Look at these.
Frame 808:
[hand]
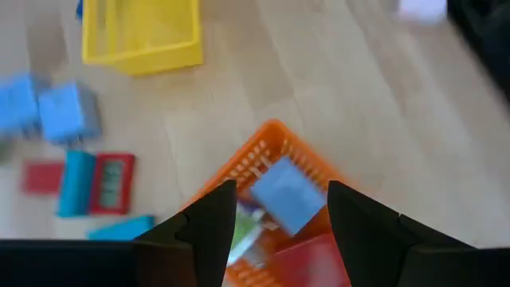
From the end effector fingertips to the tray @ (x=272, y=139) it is 11.8 cm.
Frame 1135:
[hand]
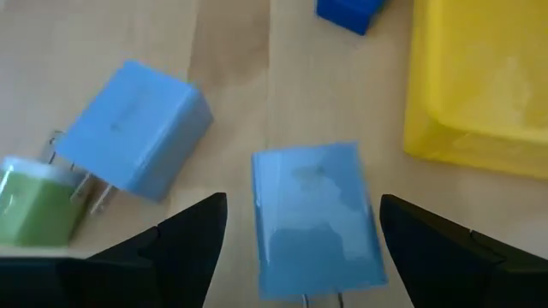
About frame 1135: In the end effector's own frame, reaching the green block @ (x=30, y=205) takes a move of 10.9 cm to the left, 0.1 cm down and 0.0 cm back.
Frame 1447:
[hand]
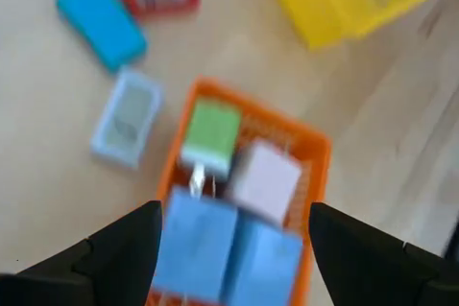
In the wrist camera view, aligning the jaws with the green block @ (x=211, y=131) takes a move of 0.7 cm to the left and 0.8 cm up.
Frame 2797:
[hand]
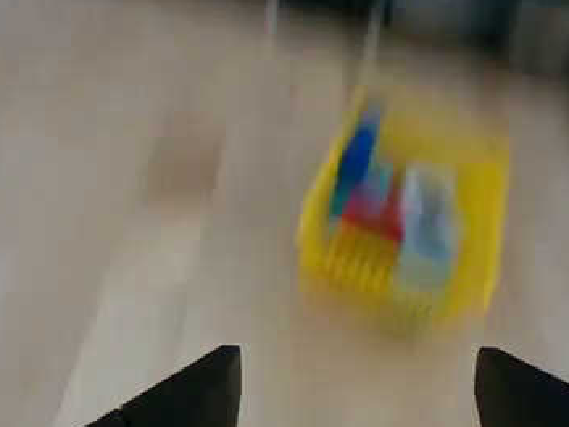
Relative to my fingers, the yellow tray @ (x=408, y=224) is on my right.
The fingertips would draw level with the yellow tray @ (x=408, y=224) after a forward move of 20.9 cm.
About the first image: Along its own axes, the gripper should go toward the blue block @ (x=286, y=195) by 1.5 cm to the right and 6.2 cm down.
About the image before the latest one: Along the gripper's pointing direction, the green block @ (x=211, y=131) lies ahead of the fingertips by 8.4 cm.
